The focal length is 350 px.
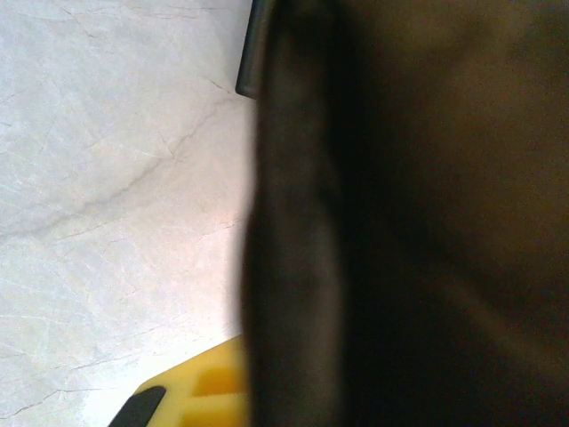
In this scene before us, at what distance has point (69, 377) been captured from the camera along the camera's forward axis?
253mm

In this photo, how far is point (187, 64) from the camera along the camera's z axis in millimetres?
268

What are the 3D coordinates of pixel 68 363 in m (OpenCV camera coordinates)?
(-0.154, 0.108, 0.252)

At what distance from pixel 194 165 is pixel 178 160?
0.013 metres

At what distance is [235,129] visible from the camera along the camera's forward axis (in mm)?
288

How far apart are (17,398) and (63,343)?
0.044m

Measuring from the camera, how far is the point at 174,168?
271mm

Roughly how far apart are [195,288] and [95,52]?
189 millimetres

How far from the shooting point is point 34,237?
0.775 feet

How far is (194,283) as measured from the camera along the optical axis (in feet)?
0.936

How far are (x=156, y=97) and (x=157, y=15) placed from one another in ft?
0.196

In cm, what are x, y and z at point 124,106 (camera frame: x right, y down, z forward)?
(-11.3, -7.9, 25.2)

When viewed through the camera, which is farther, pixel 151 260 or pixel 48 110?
pixel 151 260

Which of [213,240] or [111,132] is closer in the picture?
[111,132]

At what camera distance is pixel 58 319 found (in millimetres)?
247

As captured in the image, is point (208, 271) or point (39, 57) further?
point (208, 271)

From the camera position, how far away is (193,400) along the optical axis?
58 millimetres
